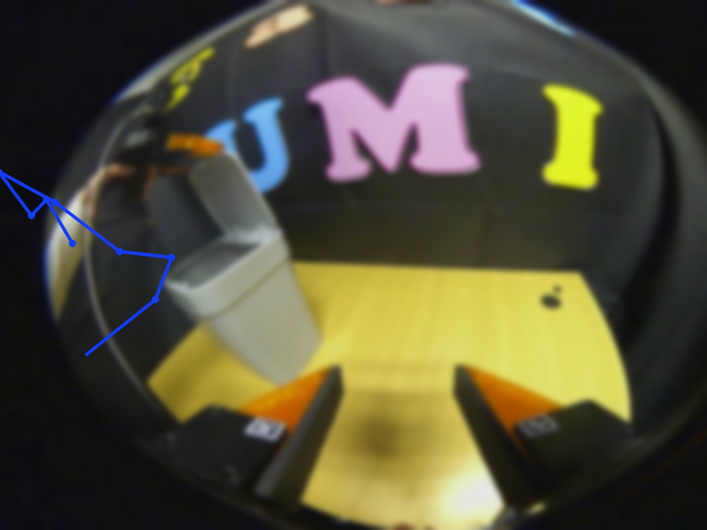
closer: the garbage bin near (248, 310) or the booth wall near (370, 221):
The garbage bin
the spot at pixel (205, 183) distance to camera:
39.4 cm
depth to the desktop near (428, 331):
48.2 cm
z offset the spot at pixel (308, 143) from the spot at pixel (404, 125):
10.2 cm
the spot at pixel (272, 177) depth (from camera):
62.4 cm
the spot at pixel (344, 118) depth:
44.1 cm
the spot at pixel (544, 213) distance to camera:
41.5 cm
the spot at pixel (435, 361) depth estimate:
41.0 cm
